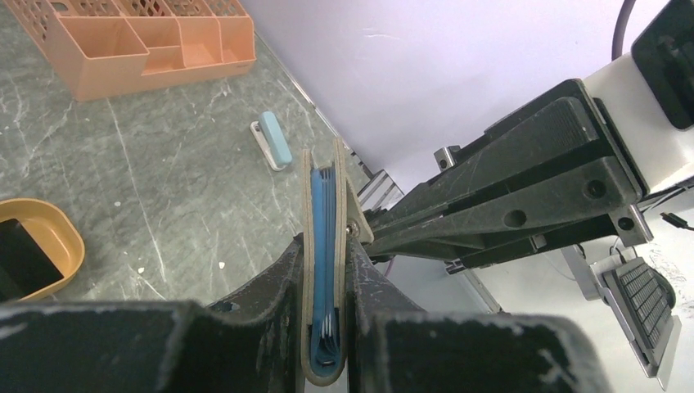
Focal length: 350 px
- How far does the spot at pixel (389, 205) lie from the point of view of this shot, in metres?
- Depth: 0.853 metres.
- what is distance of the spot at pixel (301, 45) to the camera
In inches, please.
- 32.9 inches or so.
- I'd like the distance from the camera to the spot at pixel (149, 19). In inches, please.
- Estimated at 20.3 inches.
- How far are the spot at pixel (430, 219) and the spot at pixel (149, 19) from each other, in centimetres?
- It's about 55.2 centimetres.
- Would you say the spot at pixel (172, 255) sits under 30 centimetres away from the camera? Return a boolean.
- False
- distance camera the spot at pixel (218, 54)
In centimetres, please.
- Roughly 64.7 centimetres.
